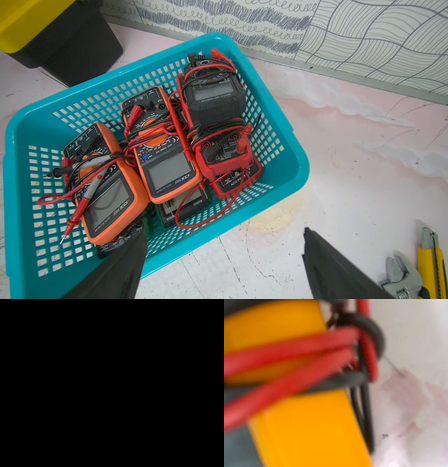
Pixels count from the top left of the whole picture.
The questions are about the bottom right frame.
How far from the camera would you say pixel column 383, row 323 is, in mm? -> 92 mm
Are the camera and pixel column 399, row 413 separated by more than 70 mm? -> Yes
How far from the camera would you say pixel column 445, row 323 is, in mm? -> 85 mm
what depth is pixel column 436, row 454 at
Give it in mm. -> 97 mm
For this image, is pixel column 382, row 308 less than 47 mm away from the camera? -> No
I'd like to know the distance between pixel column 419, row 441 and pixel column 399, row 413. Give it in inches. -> 0.7 in
